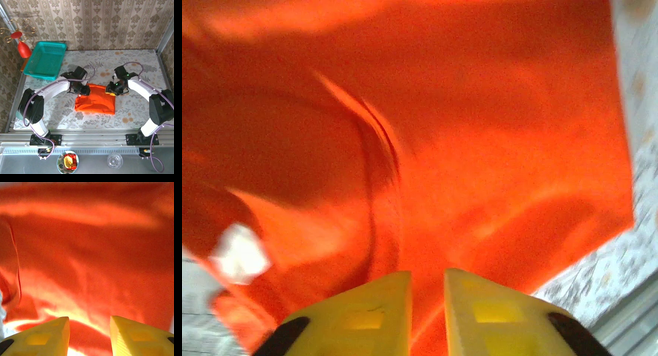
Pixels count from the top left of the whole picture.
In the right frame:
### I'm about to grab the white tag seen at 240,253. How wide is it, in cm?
2.3

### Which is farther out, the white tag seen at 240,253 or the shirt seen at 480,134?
shirt

